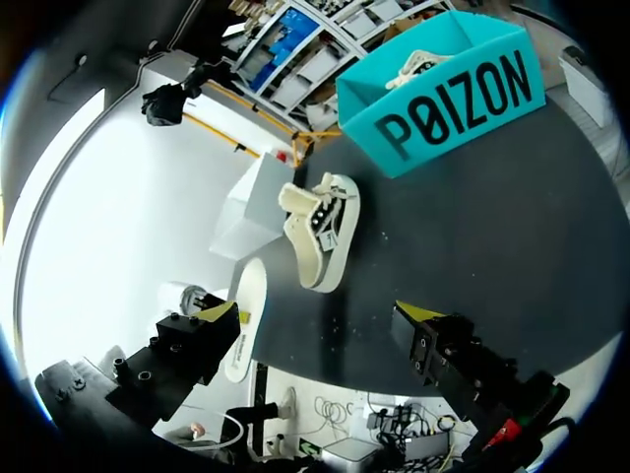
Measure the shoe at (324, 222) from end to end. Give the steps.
Physical span ≈ 18.7 cm
Opposite edges: (315, 187), (340, 279)
Apparent span = √((340 - 315)² + (279 - 187)²) = 95 px
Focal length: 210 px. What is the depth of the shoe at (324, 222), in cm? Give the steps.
Distance from the camera = focal length · physical span / apparent span = 210 · 18.7 / 95 = 41.3 cm
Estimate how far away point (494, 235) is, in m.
0.203
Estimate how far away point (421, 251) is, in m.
0.287
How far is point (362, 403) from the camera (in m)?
0.779
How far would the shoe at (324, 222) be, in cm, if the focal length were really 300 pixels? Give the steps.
Distance from the camera = focal length · physical span / apparent span = 300 · 18.7 / 95 = 59.1 cm
